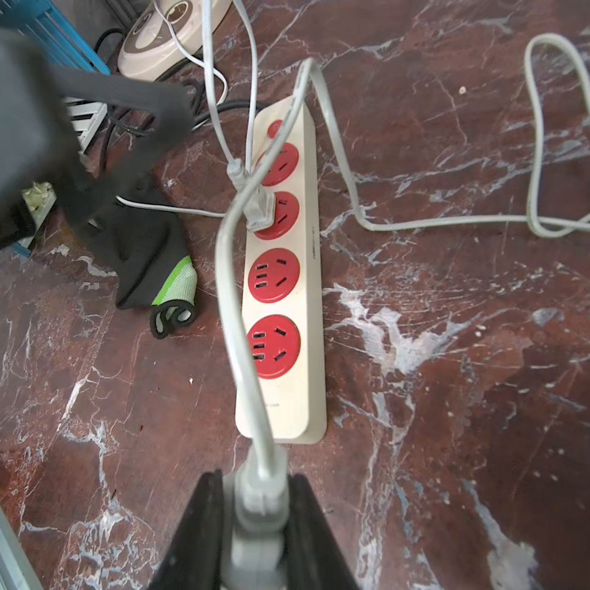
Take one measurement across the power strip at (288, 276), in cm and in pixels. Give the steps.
Physical span: about 5.2 cm
Edge pixels: (242, 278), (321, 275)
Span in pixels = sqrt((321 - 242)^2 + (278 - 275)^2) = 79 px
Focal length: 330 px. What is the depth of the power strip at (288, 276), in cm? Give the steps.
Depth = focal length * physical span / span in pixels = 330 * 5.2 / 79 = 21.7 cm
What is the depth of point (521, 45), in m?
0.222
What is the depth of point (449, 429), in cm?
16.6
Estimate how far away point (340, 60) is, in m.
0.307
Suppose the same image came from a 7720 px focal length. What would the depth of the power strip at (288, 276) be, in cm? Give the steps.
Depth = focal length * physical span / span in pixels = 7720 * 5.2 / 79 = 508.2 cm
